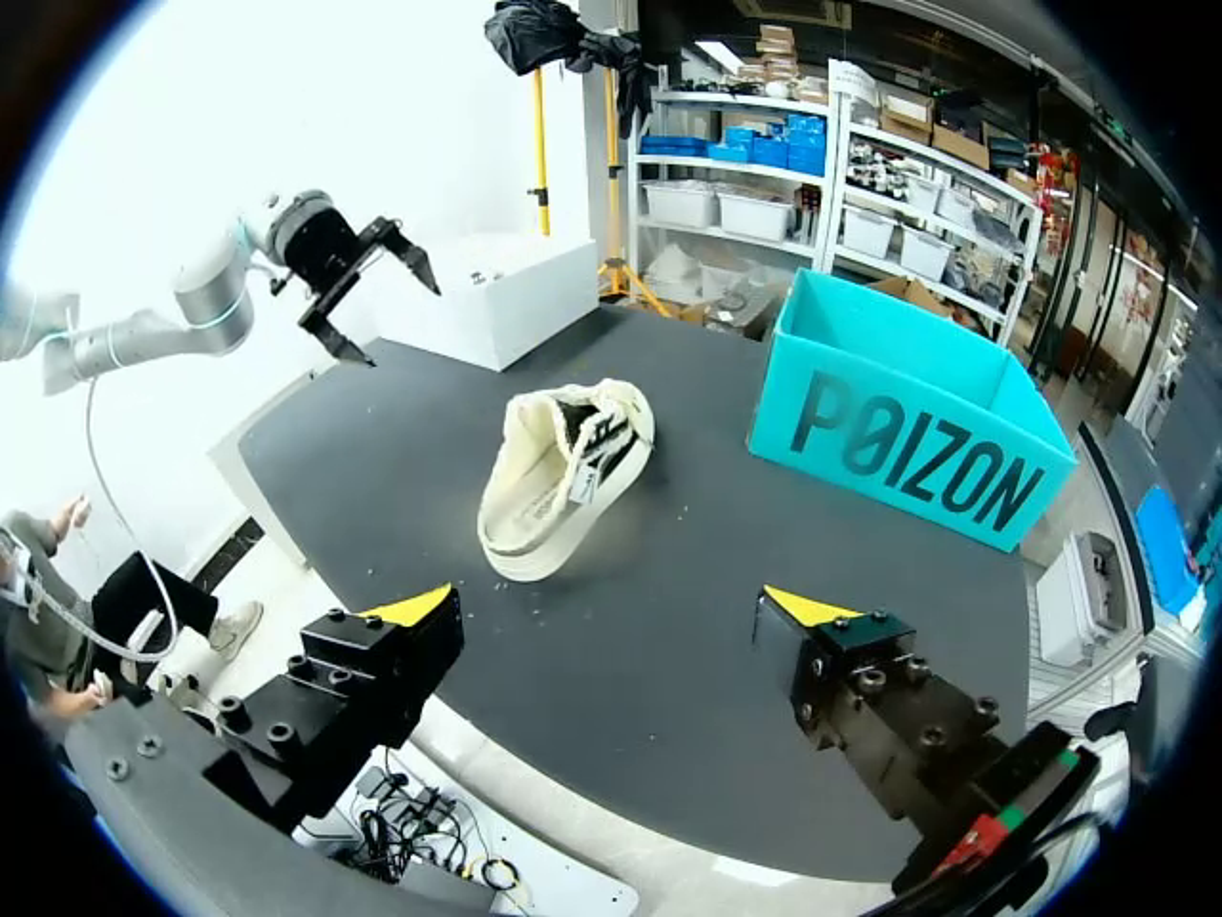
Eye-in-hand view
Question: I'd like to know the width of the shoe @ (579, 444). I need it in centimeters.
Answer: I'd say 12 centimeters.

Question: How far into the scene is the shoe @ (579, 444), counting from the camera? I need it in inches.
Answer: Depth: 13 inches.

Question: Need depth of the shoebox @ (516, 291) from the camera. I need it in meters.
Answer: Depth: 0.56 meters.

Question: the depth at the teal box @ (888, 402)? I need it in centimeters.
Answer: The depth is 32 centimeters.

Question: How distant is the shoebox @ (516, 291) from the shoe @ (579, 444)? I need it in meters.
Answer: It comes to 0.36 meters.

